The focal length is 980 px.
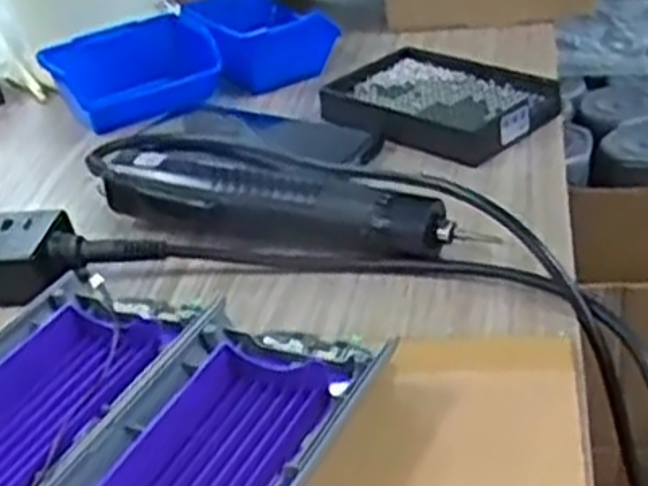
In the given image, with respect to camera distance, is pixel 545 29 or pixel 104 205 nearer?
pixel 104 205

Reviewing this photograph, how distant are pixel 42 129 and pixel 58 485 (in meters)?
0.485

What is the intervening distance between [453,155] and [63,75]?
0.303m

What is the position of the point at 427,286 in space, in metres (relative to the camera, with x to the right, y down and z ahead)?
(0.052, 0.022, 0.490)

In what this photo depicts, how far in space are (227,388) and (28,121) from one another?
467 millimetres

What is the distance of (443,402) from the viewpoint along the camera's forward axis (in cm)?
39.8

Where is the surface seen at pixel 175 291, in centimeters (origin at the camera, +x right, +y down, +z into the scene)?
(-8.0, 2.7, 54.0)

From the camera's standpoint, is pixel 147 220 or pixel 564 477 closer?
pixel 564 477

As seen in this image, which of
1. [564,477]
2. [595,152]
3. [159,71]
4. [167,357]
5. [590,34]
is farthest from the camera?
[590,34]

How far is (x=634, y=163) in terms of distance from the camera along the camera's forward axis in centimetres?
83.9

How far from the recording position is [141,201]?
568 millimetres

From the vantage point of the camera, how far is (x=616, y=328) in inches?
17.47

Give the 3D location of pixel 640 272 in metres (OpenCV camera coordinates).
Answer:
(0.295, 0.026, 0.886)

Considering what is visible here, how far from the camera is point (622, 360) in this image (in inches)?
17.54

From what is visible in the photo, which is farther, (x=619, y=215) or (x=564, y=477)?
(x=619, y=215)

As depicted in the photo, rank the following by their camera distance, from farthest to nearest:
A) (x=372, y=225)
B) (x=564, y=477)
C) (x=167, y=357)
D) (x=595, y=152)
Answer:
(x=595, y=152), (x=372, y=225), (x=167, y=357), (x=564, y=477)

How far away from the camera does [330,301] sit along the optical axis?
495 mm

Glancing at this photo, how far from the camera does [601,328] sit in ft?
1.460

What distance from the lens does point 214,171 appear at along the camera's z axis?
0.551 meters

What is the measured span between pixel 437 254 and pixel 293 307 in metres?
0.079

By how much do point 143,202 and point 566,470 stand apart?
30.5cm

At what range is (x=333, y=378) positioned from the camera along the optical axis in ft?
1.309

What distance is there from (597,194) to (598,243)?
5.7 centimetres
